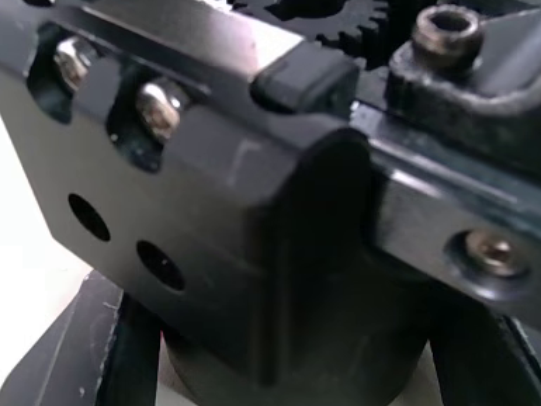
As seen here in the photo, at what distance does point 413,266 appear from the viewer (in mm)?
51

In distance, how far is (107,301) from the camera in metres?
0.068

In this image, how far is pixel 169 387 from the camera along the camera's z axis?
92mm

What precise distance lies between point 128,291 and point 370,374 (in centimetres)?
3.4

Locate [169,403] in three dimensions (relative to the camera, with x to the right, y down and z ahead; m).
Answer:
(-0.017, 0.034, 0.091)

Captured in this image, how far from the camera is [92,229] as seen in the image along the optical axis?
0.185 ft

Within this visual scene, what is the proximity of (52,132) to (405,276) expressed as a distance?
0.118ft

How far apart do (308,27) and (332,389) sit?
0.147 ft

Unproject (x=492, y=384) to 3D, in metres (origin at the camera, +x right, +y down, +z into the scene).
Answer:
(0.027, 0.022, 0.067)

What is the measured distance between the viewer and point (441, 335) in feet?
0.256

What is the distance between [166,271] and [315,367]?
0.076 feet

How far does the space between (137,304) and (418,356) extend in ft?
0.134

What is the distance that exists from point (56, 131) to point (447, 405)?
0.062 metres

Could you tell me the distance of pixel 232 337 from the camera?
2.06 inches

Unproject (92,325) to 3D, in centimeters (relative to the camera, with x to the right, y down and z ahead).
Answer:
(-2.2, 1.5, 6.5)

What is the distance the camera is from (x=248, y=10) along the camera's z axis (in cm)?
6.1

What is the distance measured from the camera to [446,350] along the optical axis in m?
0.077

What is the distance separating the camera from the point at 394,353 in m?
0.072
